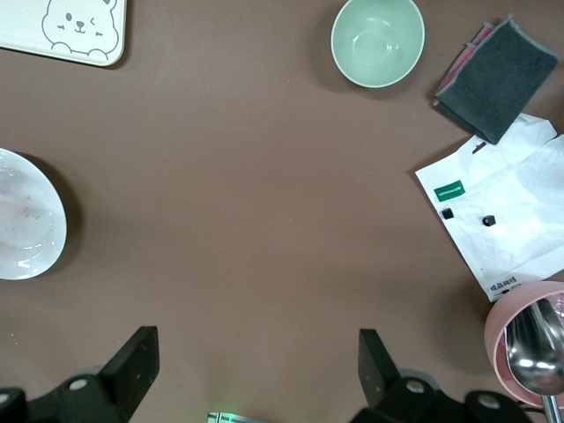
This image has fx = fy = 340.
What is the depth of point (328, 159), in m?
0.53
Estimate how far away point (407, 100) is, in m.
0.51
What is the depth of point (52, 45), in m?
0.51
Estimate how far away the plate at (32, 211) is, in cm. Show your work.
True span ≈ 19.0 cm
Edge pixels: (33, 165), (33, 276)
Apparent span = 276 − 165 = 111 px
Distance from the camera = focal length × true span / apparent span = 340 × 19.0 / 111 = 58.2 cm
